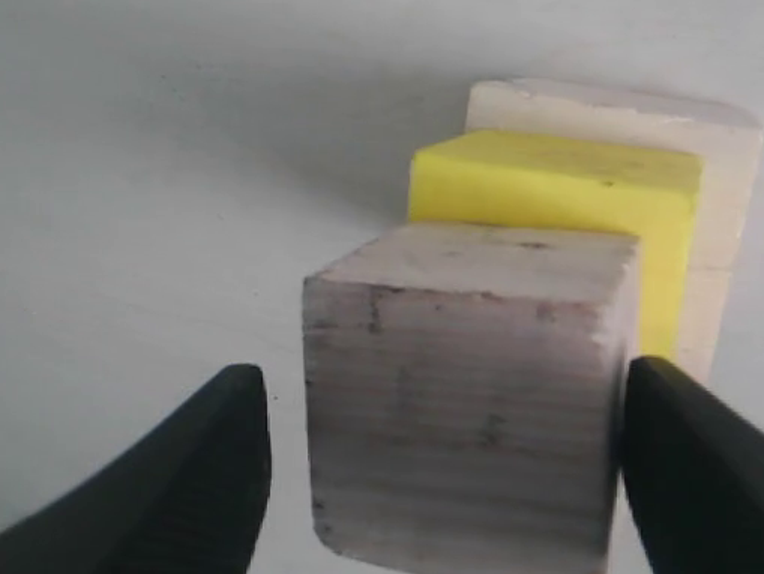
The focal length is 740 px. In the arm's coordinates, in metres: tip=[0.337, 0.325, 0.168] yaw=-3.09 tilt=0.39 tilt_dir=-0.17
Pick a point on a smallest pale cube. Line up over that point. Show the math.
Smallest pale cube: at (470, 347)
Going straight down, the gripper lands at: (445, 416)
Error right in the image ≈ 0.005 m
Error up in the image ≈ 0.014 m
Image right, in the arm's axes = (cos(yaw), sin(yaw)) = (cos(-3.09), sin(-3.09)) = (-0.999, -0.052)
Image up, in the arm's axes = (-sin(yaw), cos(yaw)) = (0.052, -0.999)
Move = error right × image right + error up × image up = 0.005 × (-0.999, -0.052) + 0.014 × (0.052, -0.999) = (-0.004, -0.014) m
Target = tip + move = (0.337, 0.325) + (-0.004, -0.014) = (0.333, 0.311) m
Length of the move = √((-0.004)² + (-0.014)²) = 0.015 m
Lined up to begin with (within 0.02 m)? 0.015 < 0.02, so yes
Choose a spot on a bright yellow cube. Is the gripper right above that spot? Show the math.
Bright yellow cube: at (484, 178)
Going straight down, the gripper lands at: (445, 416)
Error right in the image ≈ -0.010 m (measured parallel to the ground, though from here the point appears right of the landing spot)
Error up in the image ≈ 0.029 m
Image right, in the arm's axes = (cos(yaw), sin(yaw)) = (cos(-3.09), sin(-3.09)) = (-0.999, -0.052)
Image up, in the arm's axes = (-sin(yaw), cos(yaw)) = (0.052, -0.999)
Move = error right × image right + error up × image up = -0.010 × (-0.999, -0.052) + 0.029 × (0.052, -0.999) = (0.011, -0.028) m
Target = tip + move = (0.337, 0.325) + (0.011, -0.028) = (0.348, 0.297) m
Length of the move = √(0.011² + (-0.028)²) = 0.030 m
Lined up (within 0.02 m)? 0.030 ≥ 0.02, so no
